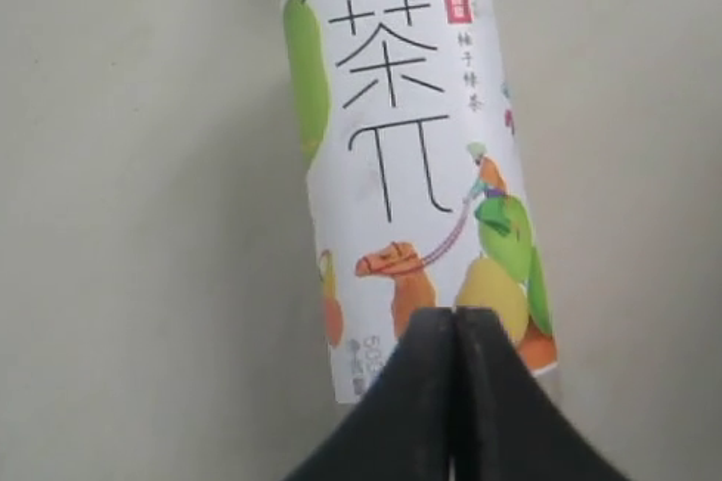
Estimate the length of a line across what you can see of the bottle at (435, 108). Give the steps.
Physical span ~ 5.8 cm
Edges: (299, 130), (509, 97)
Span in pixels = sqrt((509 - 299)**2 + (130 - 97)**2) = 213 px
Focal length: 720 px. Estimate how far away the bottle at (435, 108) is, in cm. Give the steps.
Distance = focal length * physical span / span in pixels = 720 * 5.8 / 213 = 19.6 cm
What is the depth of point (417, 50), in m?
0.192
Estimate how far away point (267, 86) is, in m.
0.256
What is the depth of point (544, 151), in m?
0.250
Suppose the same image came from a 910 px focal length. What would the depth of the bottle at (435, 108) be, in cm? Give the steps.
Distance = focal length * physical span / span in pixels = 910 * 5.8 / 213 = 24.8 cm
